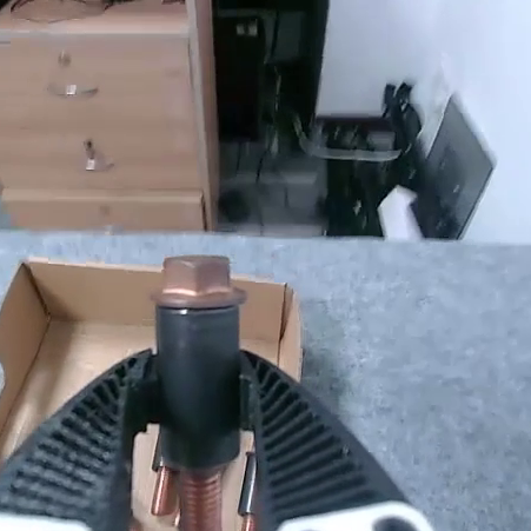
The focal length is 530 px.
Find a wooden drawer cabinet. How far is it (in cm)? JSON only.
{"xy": [73, 106], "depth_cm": 100.2}
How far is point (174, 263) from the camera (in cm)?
12.0
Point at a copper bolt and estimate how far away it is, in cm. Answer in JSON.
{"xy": [198, 279], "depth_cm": 11.8}
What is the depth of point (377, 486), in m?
0.09
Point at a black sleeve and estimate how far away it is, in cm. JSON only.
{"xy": [198, 346], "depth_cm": 11.8}
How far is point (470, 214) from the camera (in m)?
0.97
